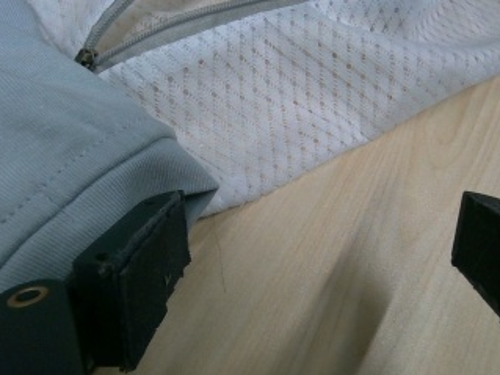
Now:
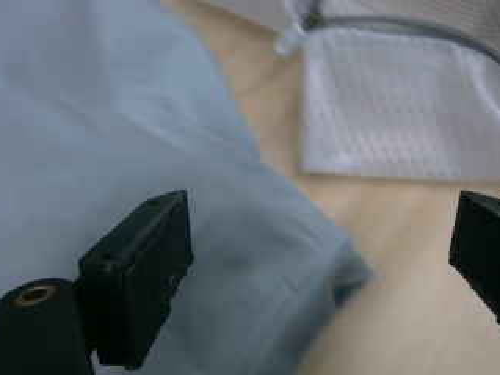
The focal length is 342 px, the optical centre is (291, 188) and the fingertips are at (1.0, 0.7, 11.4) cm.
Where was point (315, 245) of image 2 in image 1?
[102, 136]
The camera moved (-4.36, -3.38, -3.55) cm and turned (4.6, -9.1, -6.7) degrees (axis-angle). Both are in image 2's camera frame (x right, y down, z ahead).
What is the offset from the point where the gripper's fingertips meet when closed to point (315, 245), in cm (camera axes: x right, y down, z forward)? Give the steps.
Match in image 1: (102, 136)
Lens distortion: small
With the camera's turn undone = (102, 136) rotated by (-4.6, 9.1, 6.7) degrees = (174, 149)
Parallax in x = 174 − 315 = -141 px
Pixels from centre = 174 − 291 = -117 px
Depth = (focal length × move right − pixels from centre × move ahead) / parallax = (342 × (-4.36) − (-117) × (-3.55)) / (-141) = (-1491.12 − 415.35) / (-141) = -1906.47 / (-141) = 13.5 cm
Right of the camera = (x − centre x) × depth / focal length = (315 − 291) × 13.5 / 342 = 0.9 cm
Down from the camera = (y − centre y) × depth / focal length = (245 − 188) × 13.5 / 342 = 2.2 cm
From the fingertips = (right, down, depth) − fingertips = (0.9, 2.2, 13.5) − (1.0, 0.7, 11.4) = (-0.1, 1.5, 2.1) cm
If I closed now, would that point be between the fingertips? no
